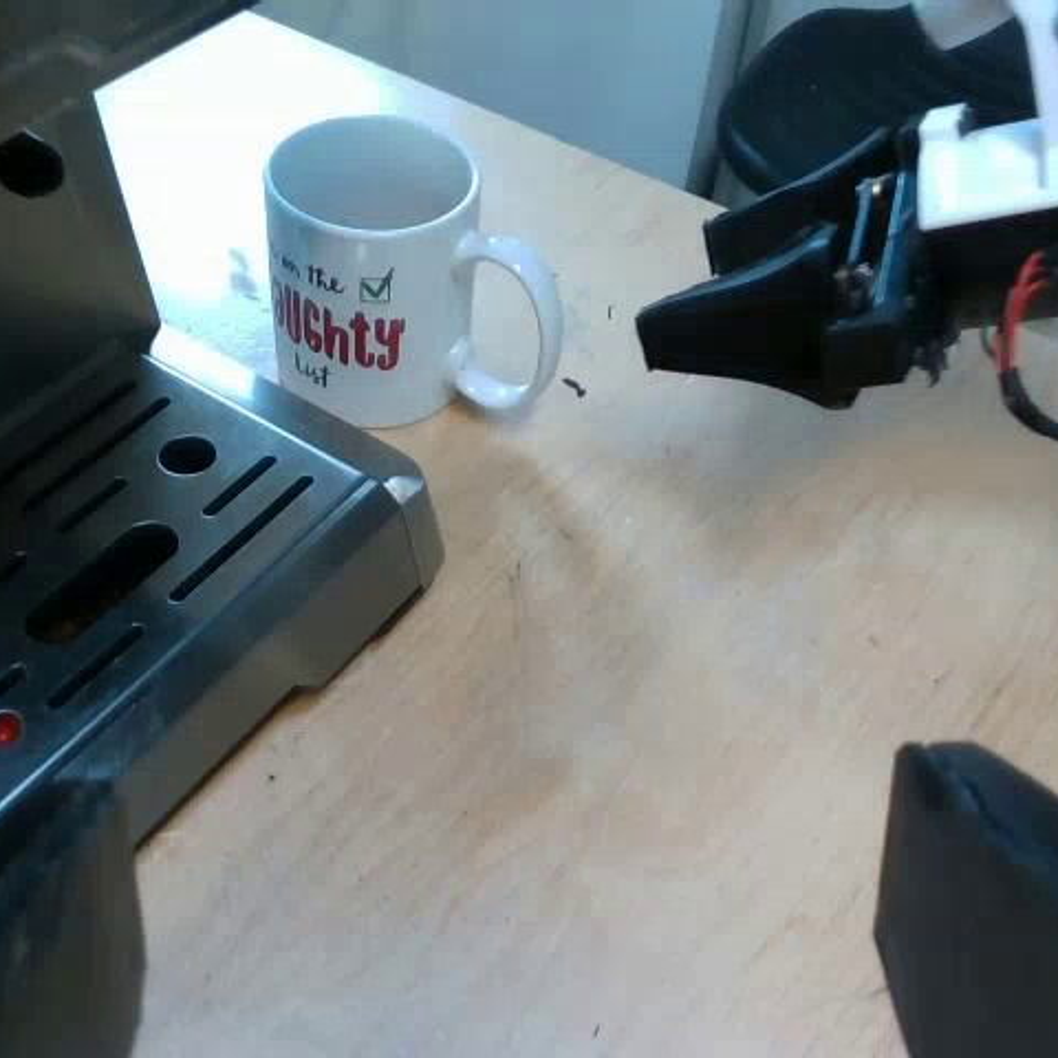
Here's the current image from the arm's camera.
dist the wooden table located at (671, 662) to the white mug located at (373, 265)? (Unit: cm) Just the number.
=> 17.6
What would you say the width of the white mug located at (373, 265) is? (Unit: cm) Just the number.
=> 10.3
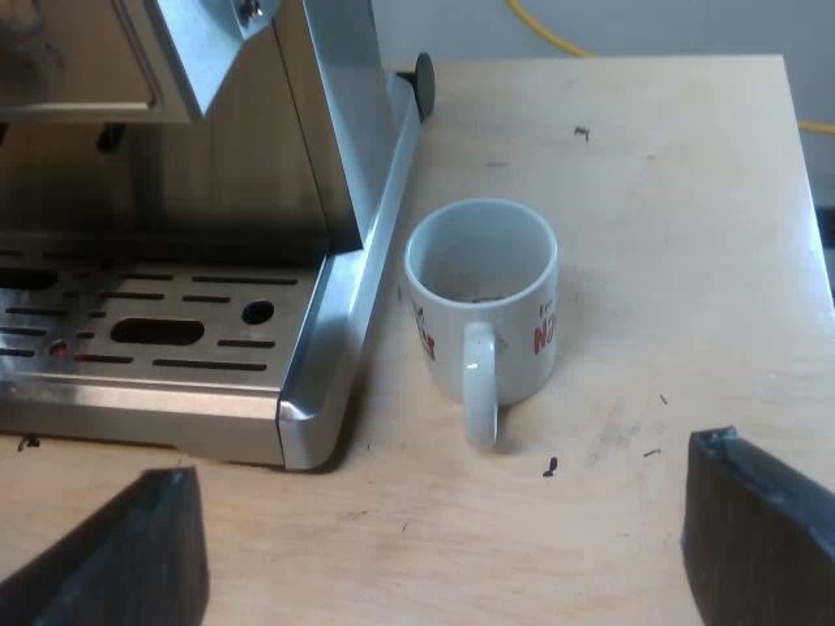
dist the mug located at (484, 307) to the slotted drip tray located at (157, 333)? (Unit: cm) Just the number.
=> 20.0
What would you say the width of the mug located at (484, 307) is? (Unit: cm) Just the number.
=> 7.8
